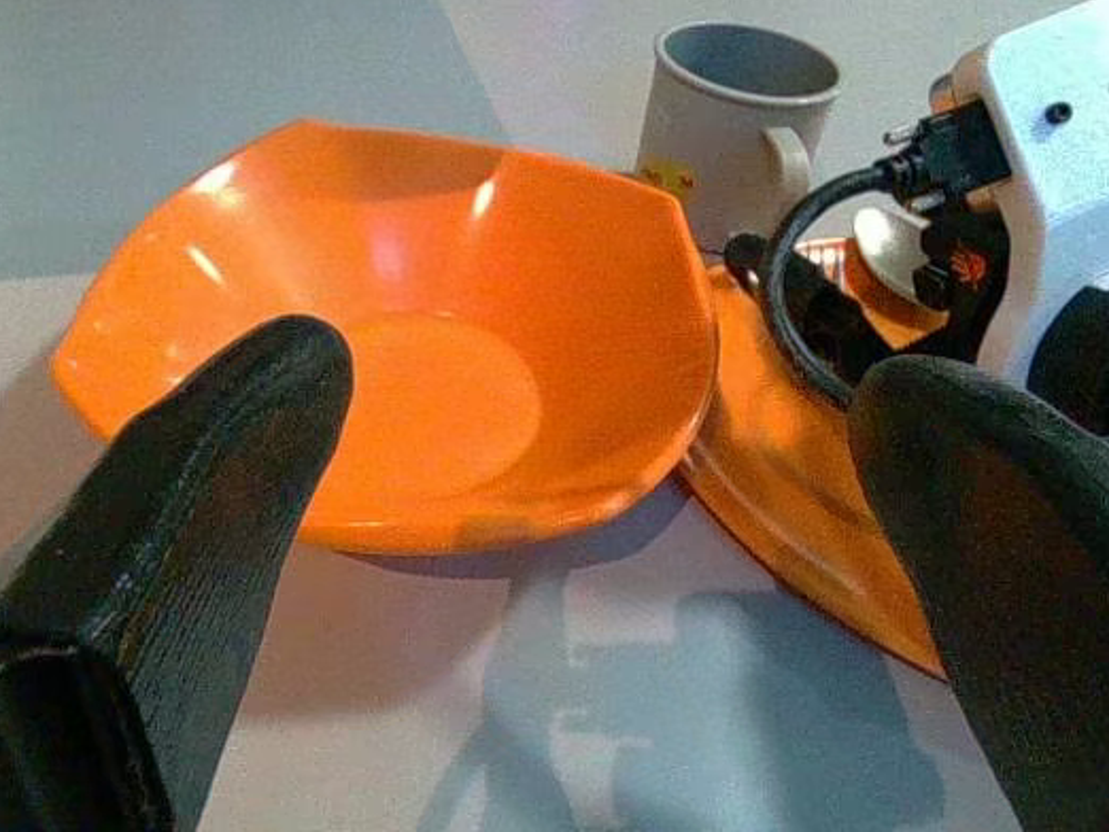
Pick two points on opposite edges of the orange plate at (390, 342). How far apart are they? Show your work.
Physical size ≈ 18.0 cm
Opposite edges: (87, 295), (708, 393)
Size in the image = √((708 − 87)² + (393 − 295)²) = 629 px
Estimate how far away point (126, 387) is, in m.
0.23
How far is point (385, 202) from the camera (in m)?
0.33
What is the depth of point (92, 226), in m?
0.36
